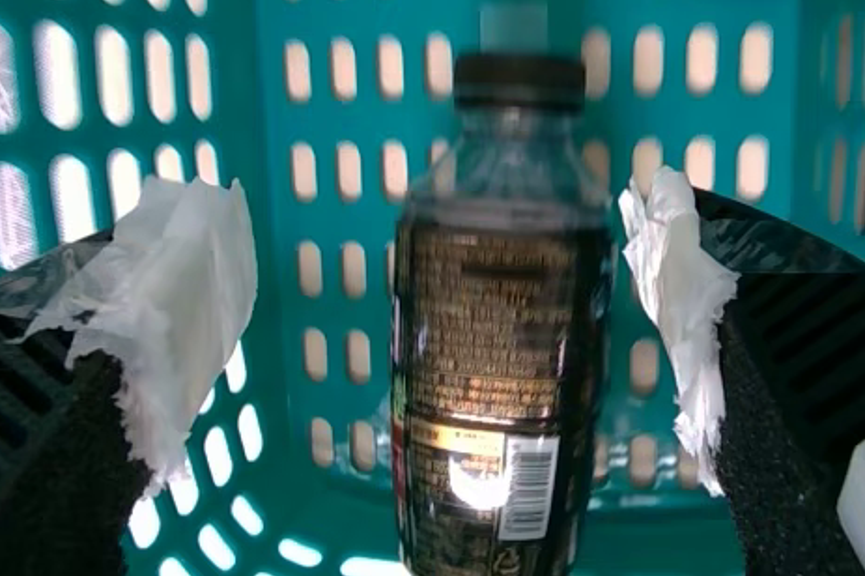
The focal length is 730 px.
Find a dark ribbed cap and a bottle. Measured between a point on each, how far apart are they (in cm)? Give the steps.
Dark ribbed cap: pixel (488, 79), depth ≈ 21.6 cm
Bottle: pixel (505, 253), depth ≈ 20.4 cm
Difference across the image ≈ 5.1 cm
Depth difference = 21.6 - 20.4 = 1.2 cm
Straight-line distance = √(difference across the image² + depth difference²) = √(5.1² + 1.2²) = 5.2 cm
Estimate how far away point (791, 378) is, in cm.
8.4
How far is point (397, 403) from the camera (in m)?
0.224
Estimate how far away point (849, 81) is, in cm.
21.9
